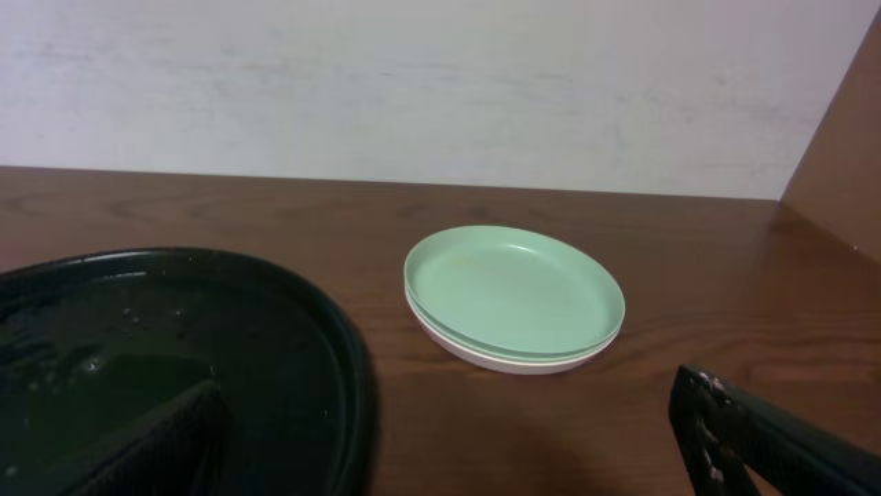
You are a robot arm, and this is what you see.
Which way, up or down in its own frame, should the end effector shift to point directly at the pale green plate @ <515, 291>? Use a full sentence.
In the gripper's own frame, pointing straight at the pale green plate @ <515, 291> requires the gripper to move down.
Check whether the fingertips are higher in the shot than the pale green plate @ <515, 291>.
No.
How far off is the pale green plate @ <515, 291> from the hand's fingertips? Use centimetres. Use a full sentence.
The separation between the fingertips and the pale green plate @ <515, 291> measures 31.5 centimetres.
